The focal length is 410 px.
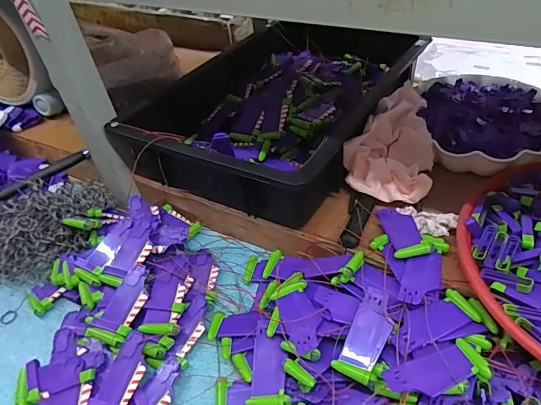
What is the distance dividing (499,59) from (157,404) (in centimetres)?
98.3

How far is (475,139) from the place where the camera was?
0.503 meters

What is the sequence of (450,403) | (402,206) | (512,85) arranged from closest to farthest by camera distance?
1. (450,403)
2. (402,206)
3. (512,85)

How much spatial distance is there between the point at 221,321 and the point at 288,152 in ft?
0.835

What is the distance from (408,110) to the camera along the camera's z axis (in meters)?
0.543

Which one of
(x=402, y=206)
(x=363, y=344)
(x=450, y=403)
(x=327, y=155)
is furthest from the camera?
(x=402, y=206)

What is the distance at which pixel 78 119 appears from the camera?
563 mm

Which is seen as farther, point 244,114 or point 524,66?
point 524,66

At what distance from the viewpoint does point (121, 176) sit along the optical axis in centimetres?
63.2

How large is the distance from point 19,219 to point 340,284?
443 millimetres

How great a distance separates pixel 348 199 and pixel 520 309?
0.235 metres

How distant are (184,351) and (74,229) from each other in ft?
0.844

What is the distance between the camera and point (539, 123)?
0.530 m

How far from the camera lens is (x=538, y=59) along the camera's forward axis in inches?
35.81

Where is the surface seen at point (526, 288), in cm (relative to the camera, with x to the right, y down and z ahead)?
(24.1, 8.1, 37.2)

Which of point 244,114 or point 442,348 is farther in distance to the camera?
point 244,114

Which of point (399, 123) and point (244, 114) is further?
point (244, 114)

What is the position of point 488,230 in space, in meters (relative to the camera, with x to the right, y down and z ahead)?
(0.232, 0.029, 0.424)

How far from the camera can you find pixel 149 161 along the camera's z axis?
0.545 metres

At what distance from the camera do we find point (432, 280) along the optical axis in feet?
1.348

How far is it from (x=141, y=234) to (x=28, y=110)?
45.2 centimetres

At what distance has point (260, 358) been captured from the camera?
424 millimetres

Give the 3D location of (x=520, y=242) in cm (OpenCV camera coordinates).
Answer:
(25.6, 4.1, 40.4)
